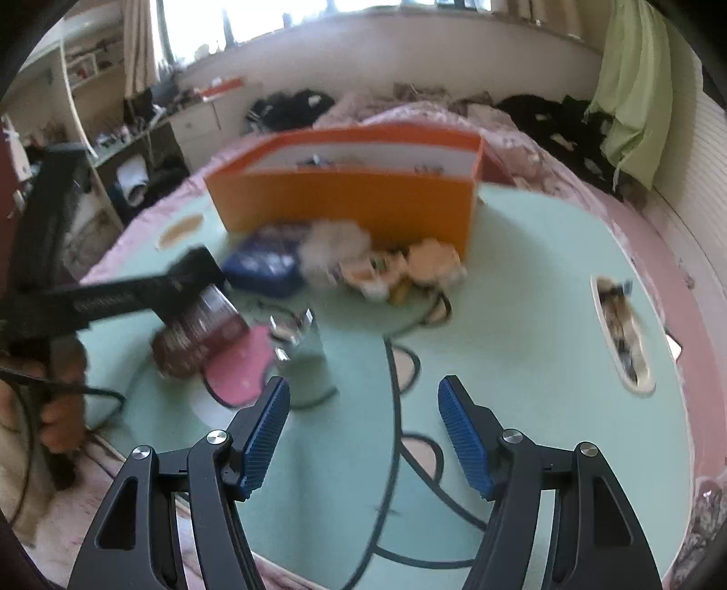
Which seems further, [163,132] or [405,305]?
[163,132]

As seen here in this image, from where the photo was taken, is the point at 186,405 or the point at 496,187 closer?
the point at 186,405

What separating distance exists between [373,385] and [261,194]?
171 mm

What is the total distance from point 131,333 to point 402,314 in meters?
0.220

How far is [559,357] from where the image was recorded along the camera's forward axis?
126mm

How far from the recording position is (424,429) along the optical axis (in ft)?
0.375

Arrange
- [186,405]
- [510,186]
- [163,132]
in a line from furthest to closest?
[163,132] → [510,186] → [186,405]

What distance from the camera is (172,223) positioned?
315mm

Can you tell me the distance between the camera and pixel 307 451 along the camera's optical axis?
11.2 centimetres

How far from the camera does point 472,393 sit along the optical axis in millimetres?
123

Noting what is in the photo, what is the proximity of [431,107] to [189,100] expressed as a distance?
1.620 metres

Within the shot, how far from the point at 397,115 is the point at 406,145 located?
0.412 m

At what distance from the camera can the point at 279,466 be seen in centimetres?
10.8

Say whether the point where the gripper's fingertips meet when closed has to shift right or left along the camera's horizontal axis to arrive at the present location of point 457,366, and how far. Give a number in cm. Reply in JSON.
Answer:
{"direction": "right", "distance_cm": 4.6}

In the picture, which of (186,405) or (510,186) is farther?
(510,186)

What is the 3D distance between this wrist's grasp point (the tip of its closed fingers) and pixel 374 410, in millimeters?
12

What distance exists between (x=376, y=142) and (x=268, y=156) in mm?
128

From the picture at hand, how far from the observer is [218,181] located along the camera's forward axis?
20.5cm

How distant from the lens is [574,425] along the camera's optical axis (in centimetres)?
10.0

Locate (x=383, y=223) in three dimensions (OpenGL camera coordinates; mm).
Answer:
(13, 58, -182)

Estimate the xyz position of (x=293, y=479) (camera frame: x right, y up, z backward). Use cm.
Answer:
(-3.1, -7.5, -10.4)

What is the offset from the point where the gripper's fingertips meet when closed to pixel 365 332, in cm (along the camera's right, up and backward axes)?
(0.0, 2.3, -2.5)

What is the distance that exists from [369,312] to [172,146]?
1.905 meters

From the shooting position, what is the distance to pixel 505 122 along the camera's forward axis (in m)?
0.772

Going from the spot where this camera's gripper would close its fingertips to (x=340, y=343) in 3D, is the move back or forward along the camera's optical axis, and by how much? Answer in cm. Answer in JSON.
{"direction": "forward", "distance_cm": 2.2}

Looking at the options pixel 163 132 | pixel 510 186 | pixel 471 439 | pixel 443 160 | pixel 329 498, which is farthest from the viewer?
pixel 163 132

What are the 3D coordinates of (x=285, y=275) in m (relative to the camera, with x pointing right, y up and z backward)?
(-0.048, 0.020, -0.166)
